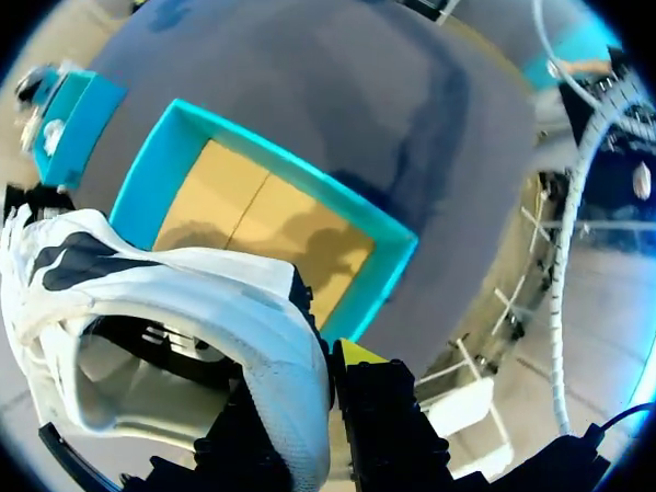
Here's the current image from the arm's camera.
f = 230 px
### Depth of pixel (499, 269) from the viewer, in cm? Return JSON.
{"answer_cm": 119.7}

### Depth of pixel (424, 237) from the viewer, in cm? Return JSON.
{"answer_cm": 38.4}

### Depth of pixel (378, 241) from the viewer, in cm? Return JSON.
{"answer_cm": 36.7}

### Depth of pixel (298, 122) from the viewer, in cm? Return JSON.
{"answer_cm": 36.7}

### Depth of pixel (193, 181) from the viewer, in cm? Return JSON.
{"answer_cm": 35.7}

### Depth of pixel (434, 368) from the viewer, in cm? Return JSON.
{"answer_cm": 118.8}

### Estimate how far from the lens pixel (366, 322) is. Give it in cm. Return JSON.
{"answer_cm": 24.0}

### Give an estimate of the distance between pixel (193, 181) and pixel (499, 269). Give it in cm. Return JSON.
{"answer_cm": 161.8}

